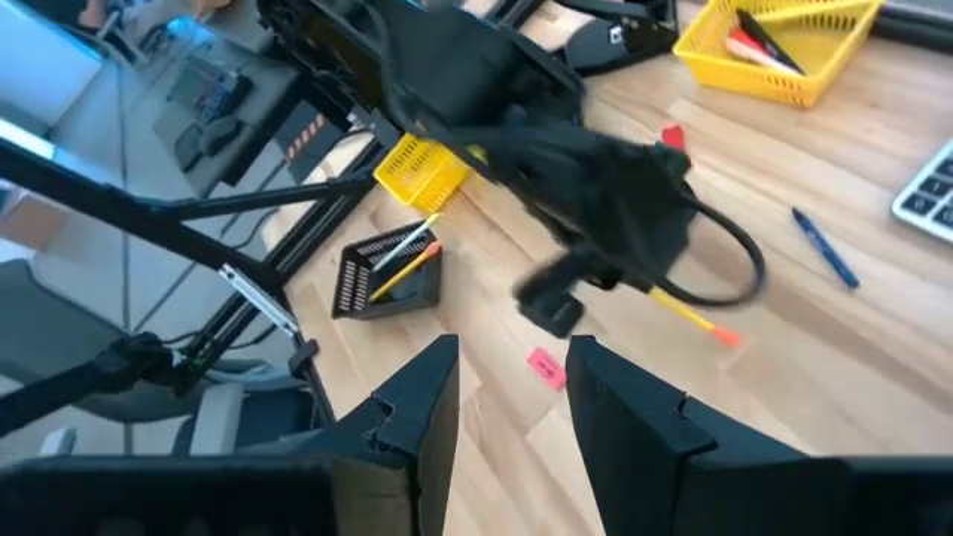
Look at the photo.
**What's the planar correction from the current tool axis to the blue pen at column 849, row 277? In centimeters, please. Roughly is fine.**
Aligning the claw with the blue pen at column 849, row 277 in the gripper frame takes 30 centimeters right and 9 centimeters down.

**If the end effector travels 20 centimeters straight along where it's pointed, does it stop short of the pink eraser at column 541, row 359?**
yep

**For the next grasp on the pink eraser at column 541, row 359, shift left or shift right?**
Easy: right.

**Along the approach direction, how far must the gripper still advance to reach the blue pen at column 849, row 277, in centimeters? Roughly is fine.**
That'd be 27 centimeters.

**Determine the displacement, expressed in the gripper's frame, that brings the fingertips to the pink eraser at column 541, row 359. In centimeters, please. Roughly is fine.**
You'd move 6 centimeters right, 21 centimeters down and 36 centimeters forward.

